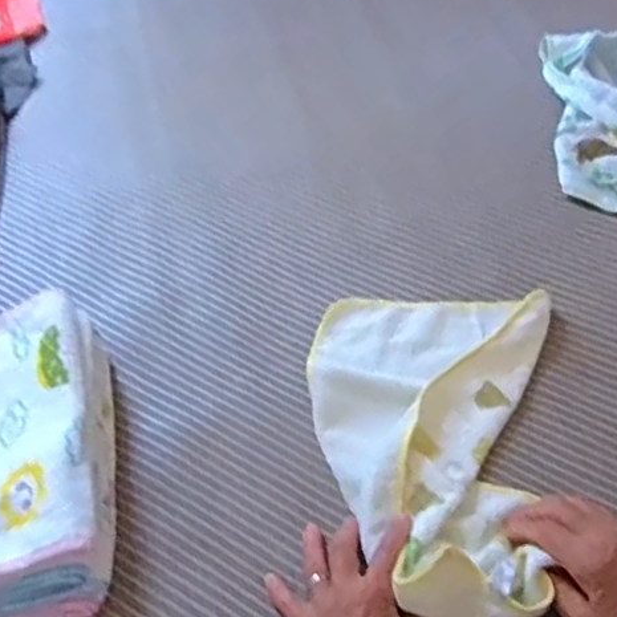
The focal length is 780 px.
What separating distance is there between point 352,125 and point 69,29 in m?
0.470

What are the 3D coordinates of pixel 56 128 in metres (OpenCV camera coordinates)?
(-0.312, -0.222, 1.005)

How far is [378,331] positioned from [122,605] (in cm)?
33.3

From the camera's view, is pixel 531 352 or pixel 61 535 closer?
pixel 61 535

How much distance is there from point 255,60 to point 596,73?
0.436 m

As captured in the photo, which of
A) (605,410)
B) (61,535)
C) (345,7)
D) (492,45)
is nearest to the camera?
(61,535)

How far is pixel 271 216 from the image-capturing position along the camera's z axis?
876 mm

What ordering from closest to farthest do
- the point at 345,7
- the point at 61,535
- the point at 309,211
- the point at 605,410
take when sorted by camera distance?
1. the point at 61,535
2. the point at 605,410
3. the point at 309,211
4. the point at 345,7

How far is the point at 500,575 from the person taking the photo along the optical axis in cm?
55.5

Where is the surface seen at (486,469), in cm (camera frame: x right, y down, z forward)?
(15.1, 13.7, 65.2)

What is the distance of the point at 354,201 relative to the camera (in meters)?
0.876

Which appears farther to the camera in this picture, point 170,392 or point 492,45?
point 492,45

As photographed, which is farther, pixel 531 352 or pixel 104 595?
pixel 531 352

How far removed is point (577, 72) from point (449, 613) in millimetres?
678

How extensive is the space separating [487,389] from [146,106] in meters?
0.585

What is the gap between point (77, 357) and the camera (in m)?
0.678

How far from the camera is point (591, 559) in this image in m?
0.549

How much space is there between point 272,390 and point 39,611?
27.3cm

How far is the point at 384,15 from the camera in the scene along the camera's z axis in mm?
1091

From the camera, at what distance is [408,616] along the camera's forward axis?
54.8 cm

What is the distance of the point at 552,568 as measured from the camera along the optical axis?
1.875 feet

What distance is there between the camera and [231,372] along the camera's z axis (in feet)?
2.497

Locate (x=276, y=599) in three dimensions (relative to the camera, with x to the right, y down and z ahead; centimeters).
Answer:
(-2.5, 22.7, 60.0)
